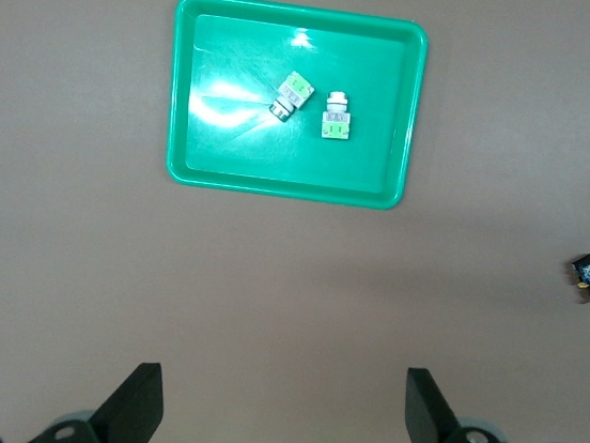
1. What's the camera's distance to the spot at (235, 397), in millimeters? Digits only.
677
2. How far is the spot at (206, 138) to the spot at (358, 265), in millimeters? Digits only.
294
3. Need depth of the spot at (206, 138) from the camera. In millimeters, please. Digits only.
608
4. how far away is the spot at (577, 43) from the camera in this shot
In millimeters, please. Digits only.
571
